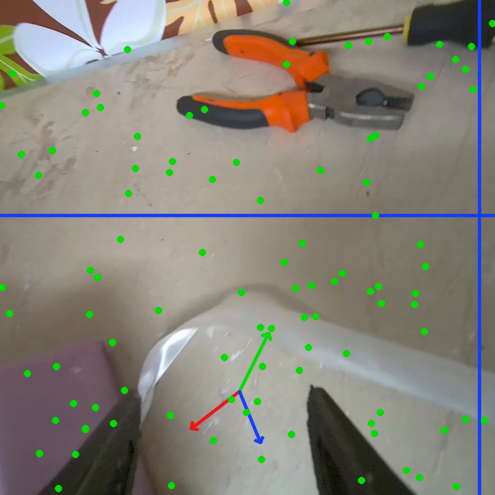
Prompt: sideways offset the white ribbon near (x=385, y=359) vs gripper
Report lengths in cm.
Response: Something like 8.1 cm right.

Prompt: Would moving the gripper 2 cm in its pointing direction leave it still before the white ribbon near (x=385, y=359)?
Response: yes

